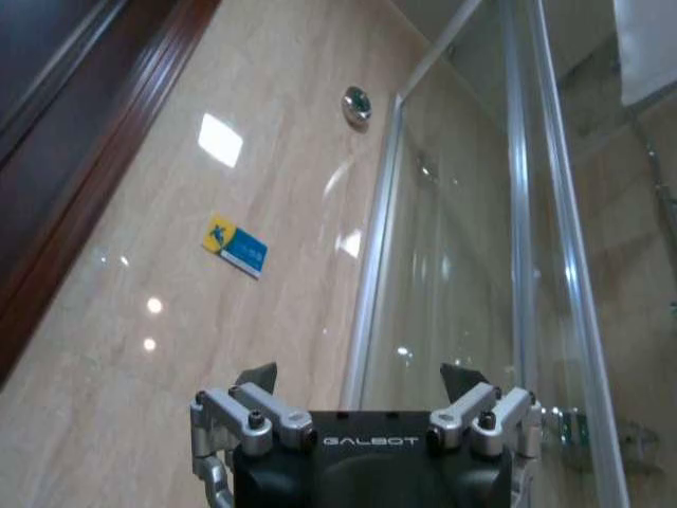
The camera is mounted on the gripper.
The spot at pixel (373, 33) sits 115.3 centimetres from the camera.
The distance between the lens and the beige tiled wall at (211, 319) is 62.8 centimetres.
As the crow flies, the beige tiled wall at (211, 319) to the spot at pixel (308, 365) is 20.3 centimetres.
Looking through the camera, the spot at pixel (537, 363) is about 41.6 centimetres away.
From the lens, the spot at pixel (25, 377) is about 47.7 centimetres away.
